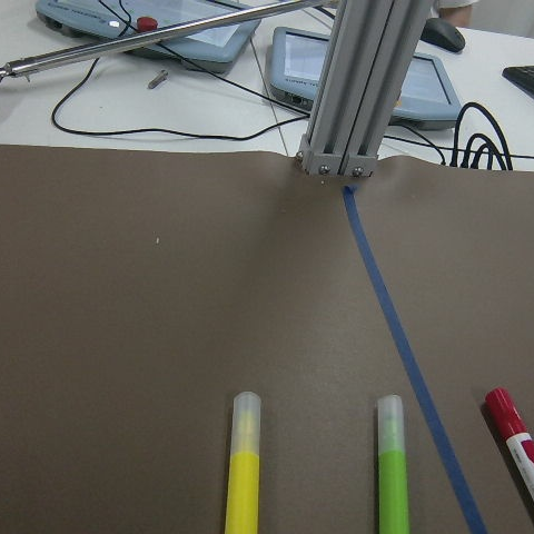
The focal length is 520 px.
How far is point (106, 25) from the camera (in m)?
0.739
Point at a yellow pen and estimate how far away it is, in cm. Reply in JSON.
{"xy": [241, 500], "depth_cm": 25.9}
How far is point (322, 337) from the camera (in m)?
0.348
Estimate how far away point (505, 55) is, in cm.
110.4
